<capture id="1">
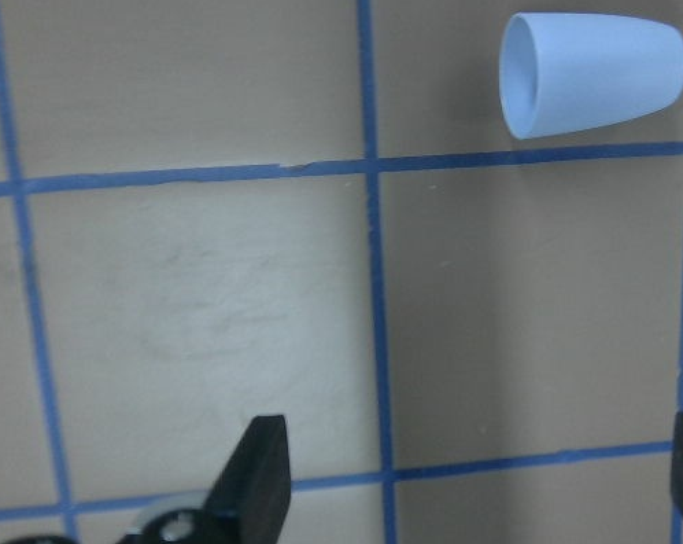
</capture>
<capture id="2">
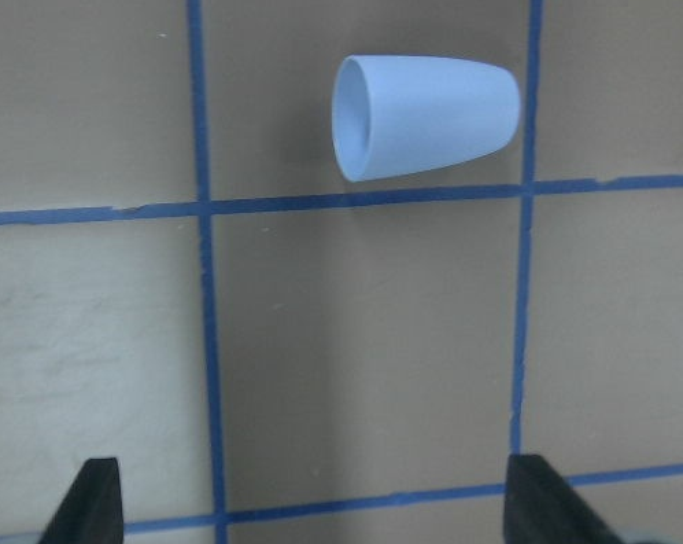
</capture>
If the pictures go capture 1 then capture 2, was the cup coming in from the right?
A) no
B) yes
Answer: B
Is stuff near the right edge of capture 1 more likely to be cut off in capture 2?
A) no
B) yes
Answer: A
